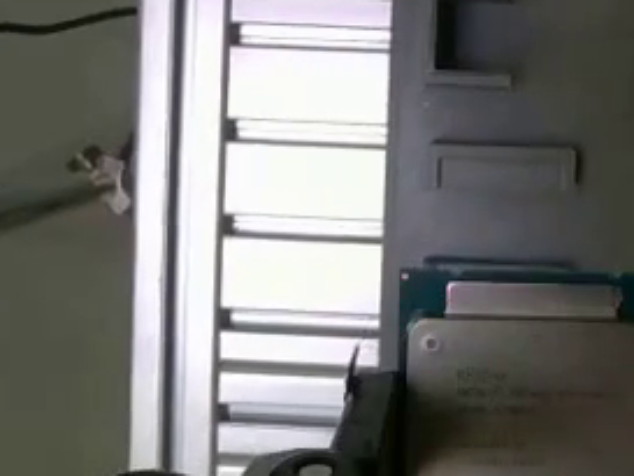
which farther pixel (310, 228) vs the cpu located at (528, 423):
Pixel (310, 228)
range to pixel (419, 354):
0.159 metres
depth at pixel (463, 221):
0.368 metres
